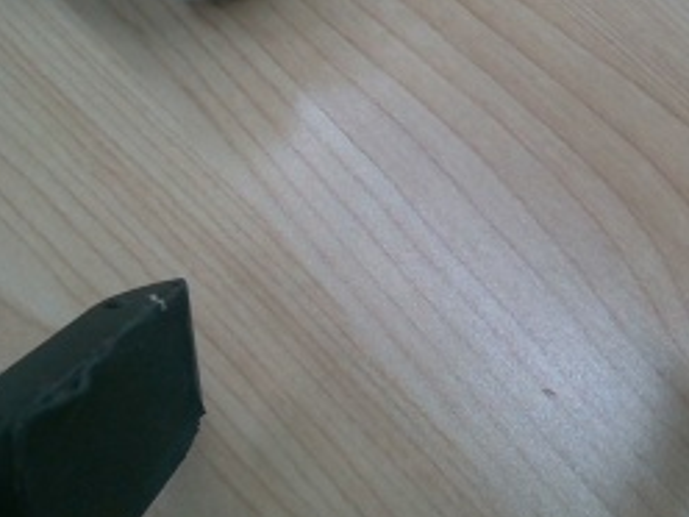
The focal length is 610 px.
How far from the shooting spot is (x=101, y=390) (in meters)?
0.069

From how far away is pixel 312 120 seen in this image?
13.7 cm

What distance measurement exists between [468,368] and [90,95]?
10.4cm

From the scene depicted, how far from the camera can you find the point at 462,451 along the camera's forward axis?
107 millimetres

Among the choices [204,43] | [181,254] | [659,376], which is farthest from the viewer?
[204,43]

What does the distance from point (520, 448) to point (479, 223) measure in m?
0.045

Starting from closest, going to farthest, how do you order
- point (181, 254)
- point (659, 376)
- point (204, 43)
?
point (659, 376) < point (181, 254) < point (204, 43)

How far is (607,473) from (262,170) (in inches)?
3.60

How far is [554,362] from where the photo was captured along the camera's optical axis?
111 millimetres

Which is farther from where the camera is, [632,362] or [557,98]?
[557,98]

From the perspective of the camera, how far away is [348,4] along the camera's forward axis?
0.489 ft

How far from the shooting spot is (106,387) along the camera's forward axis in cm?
7.0

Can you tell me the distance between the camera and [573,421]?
0.348ft

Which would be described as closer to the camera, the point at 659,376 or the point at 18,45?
the point at 659,376

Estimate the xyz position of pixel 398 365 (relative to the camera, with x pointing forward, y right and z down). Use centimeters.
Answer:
(11.4, 1.1, 2.0)

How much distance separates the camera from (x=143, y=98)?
0.474ft

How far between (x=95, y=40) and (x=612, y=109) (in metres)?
0.122

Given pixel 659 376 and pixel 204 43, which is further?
pixel 204 43

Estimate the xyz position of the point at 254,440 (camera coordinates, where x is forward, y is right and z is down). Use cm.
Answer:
(11.2, -1.6, 3.3)

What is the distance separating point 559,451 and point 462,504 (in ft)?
0.065

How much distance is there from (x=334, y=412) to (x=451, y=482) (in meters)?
0.025

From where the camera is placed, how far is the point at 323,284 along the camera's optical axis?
0.401 ft

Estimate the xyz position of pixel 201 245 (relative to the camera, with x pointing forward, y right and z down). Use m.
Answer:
(0.129, -0.028, -0.003)
